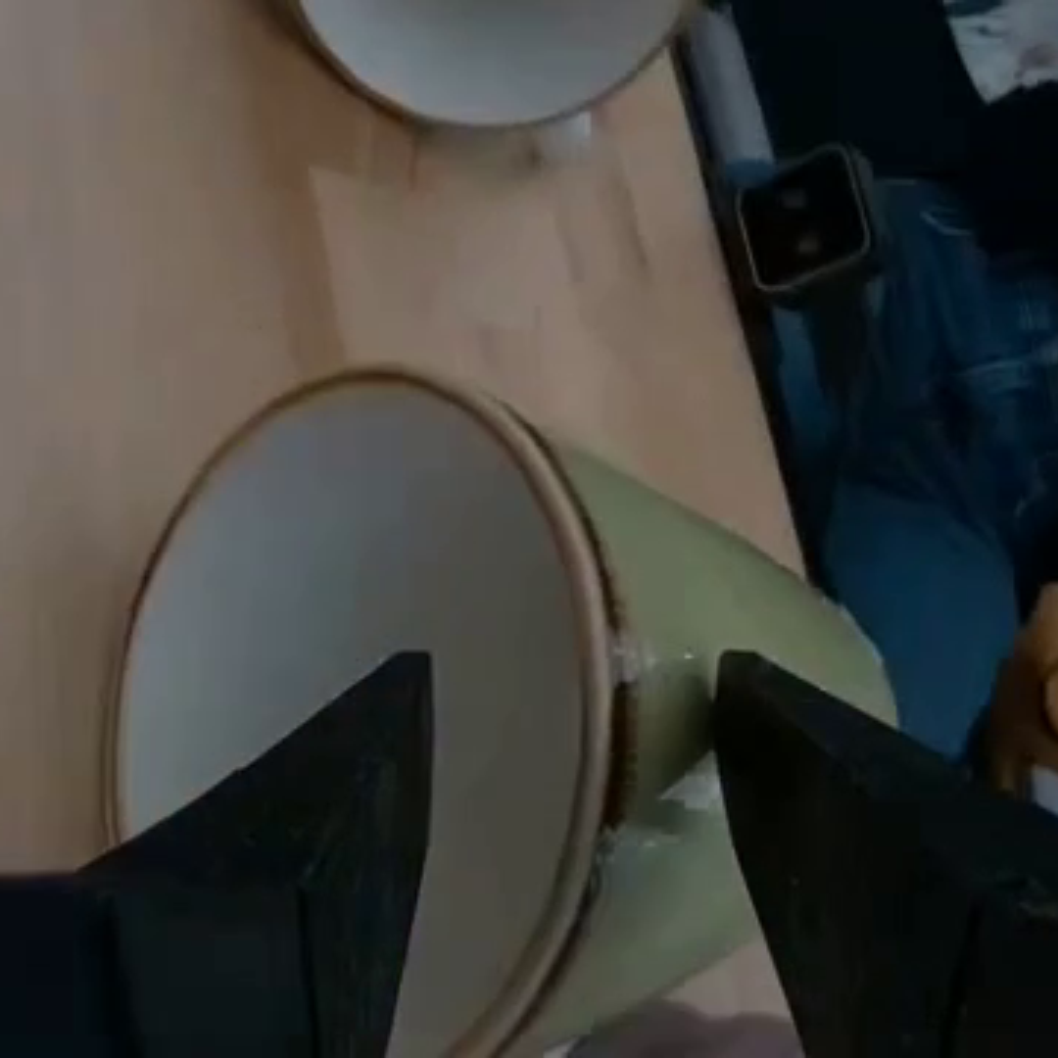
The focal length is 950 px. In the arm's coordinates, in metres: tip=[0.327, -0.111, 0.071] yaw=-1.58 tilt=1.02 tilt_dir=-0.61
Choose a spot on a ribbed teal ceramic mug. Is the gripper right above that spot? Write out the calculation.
Ribbed teal ceramic mug: at (389, 524)
Going straight down, the gripper lands at: (592, 703)
Offset right in the image ≈ -0.016 m
Offset up in the image ≈ 0.025 m
Image right, in the arm's axes = (cos(yaw), sin(yaw)) = (cos(-1.58), sin(-1.58)) = (-0.009, -1.000)
Image up, in the arm's axes = (-sin(yaw), cos(yaw)) = (1.000, -0.009)
Move = offset right × image right + offset up × image up = -0.016 × (-0.009, -1.000) + 0.025 × (1.000, -0.009) = (0.025, 0.016) m
Target = tip + move = (0.327, -0.111) + (0.025, 0.016) = (0.352, -0.095) m
Length of the move = √(0.025² + 0.016²) = 0.030 m
Lined up (within 0.02 m)? 0.030 ≥ 0.02, so no
